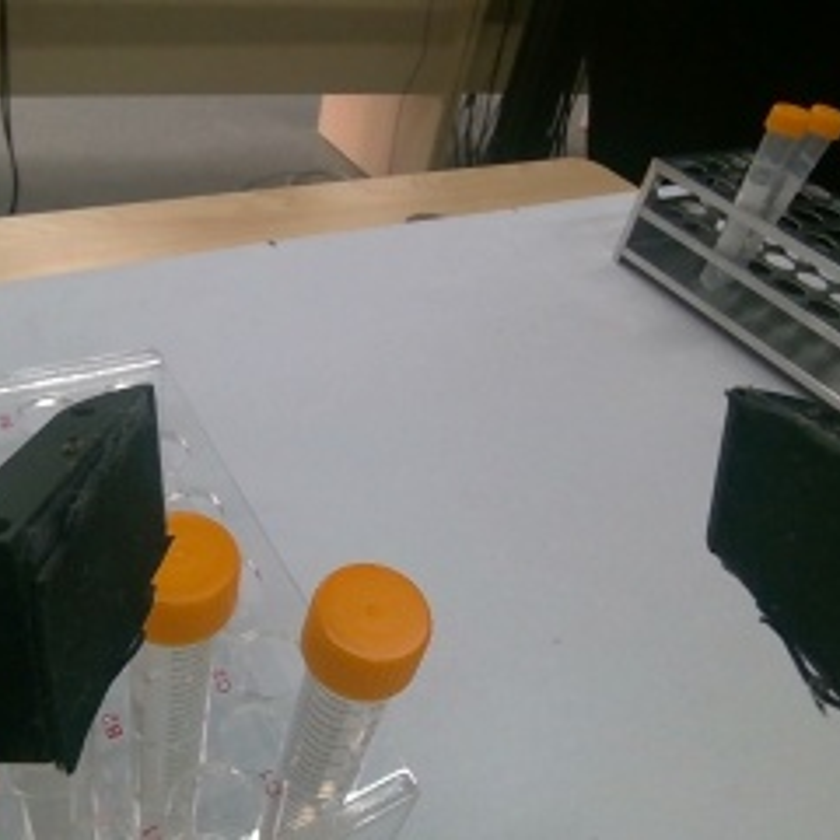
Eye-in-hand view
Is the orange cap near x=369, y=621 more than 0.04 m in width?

No.

